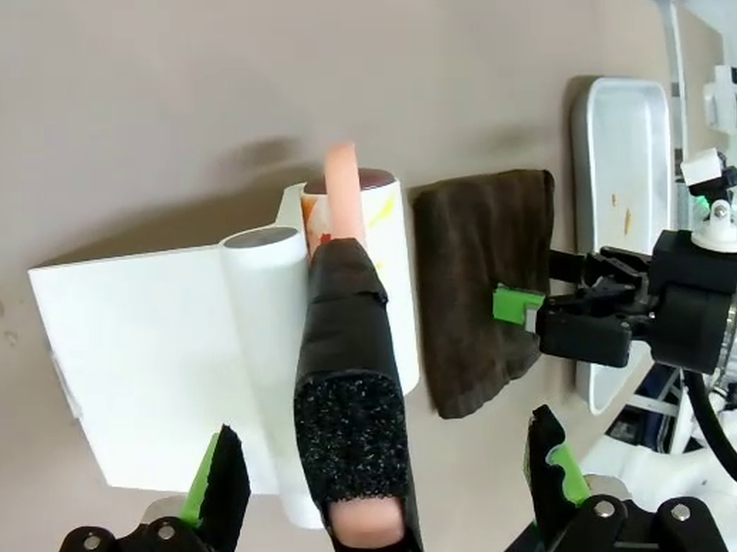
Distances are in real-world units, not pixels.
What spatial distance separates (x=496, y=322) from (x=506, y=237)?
62 mm

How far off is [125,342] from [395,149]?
186mm

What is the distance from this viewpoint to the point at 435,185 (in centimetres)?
31.9

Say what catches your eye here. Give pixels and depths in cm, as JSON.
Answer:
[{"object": "roller handle", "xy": [345, 388], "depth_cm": 9.1}]

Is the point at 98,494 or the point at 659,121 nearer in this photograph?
the point at 98,494

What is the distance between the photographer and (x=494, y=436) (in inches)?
16.75

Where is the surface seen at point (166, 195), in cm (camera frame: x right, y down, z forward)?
(-8.4, -3.4, 20.3)

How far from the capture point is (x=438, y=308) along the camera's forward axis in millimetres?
327

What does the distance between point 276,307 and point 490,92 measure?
27.1 centimetres

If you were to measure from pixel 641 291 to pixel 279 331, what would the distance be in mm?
266

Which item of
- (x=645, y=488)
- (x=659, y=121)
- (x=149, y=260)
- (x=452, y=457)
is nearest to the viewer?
(x=149, y=260)

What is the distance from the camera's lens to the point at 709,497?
65.0 centimetres

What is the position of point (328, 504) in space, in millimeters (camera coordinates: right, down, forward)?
(-8, 46, 97)

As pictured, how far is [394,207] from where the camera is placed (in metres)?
0.213

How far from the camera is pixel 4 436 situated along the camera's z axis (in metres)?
0.166

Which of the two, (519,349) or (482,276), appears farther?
(519,349)

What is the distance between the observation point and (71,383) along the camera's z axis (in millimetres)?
181

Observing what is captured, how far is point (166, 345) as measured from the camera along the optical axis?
0.170 m
